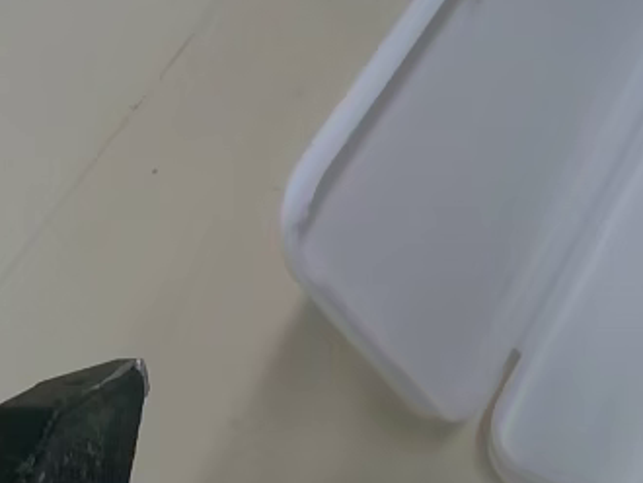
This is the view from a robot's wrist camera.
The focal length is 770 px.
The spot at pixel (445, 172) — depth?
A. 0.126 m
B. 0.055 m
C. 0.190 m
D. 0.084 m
C.
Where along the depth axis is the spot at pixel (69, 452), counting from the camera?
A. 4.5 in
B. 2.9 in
B.
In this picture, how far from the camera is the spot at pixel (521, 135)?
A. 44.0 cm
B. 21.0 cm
B.
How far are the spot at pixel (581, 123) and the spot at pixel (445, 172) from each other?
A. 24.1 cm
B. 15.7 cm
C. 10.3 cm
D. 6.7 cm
D.
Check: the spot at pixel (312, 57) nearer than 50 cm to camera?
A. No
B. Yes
B.
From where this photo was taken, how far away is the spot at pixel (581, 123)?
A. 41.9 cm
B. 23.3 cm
B.
